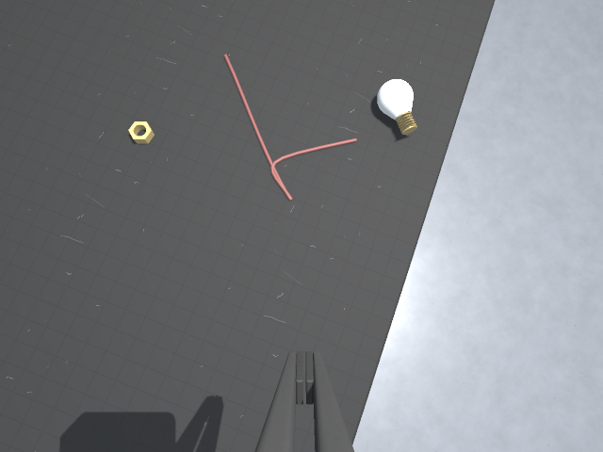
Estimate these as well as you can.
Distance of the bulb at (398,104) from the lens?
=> 0.368 m
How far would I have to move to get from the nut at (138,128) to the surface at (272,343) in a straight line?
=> 0.250 m
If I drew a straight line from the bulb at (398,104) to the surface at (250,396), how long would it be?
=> 0.310 m
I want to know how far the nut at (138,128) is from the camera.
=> 0.376 m
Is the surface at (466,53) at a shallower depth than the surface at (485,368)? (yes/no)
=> yes
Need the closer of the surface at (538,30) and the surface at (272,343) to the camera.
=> the surface at (272,343)
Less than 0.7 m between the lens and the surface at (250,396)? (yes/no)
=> yes
